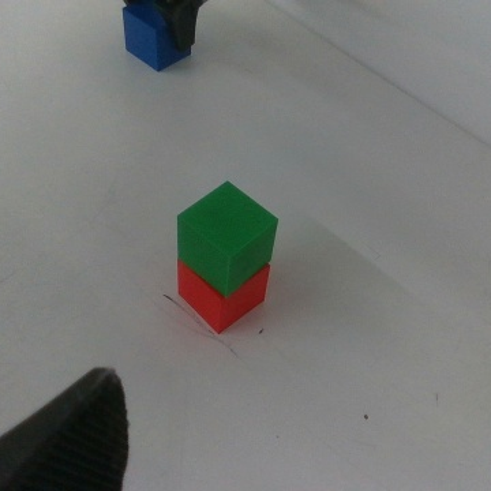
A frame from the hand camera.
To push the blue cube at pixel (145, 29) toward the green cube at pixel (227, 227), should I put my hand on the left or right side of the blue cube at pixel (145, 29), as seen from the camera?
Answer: left
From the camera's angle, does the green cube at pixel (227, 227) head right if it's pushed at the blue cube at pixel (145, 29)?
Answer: no
